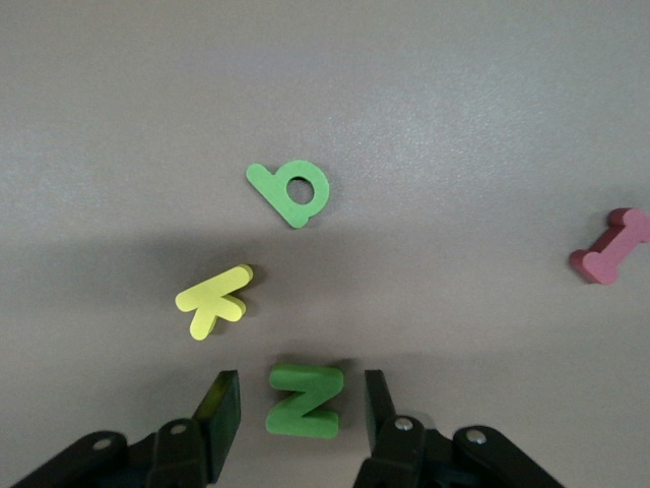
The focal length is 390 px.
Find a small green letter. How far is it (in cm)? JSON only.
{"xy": [271, 185], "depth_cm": 15.8}
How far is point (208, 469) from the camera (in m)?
0.118
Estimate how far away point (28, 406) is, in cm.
17.5
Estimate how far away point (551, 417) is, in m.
0.174
